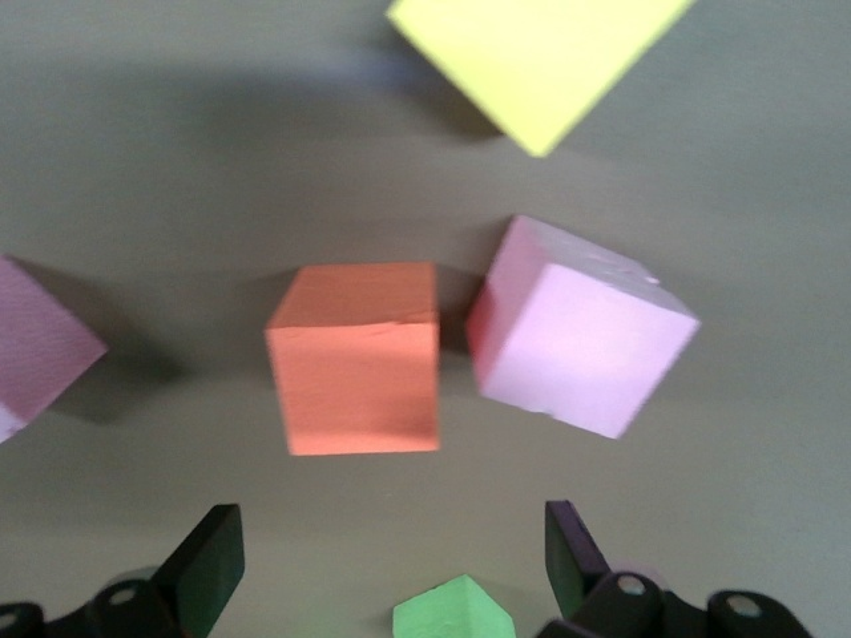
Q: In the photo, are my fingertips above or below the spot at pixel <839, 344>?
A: below
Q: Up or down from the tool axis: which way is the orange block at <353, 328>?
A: up
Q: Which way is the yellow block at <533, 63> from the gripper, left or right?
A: right
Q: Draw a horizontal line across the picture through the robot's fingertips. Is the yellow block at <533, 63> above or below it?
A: above
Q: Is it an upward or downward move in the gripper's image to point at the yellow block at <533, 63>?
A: up
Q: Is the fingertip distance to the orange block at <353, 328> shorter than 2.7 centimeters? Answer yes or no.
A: no
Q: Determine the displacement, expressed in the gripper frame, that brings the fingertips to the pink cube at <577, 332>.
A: right: 6 centimeters, up: 5 centimeters and forward: 2 centimeters
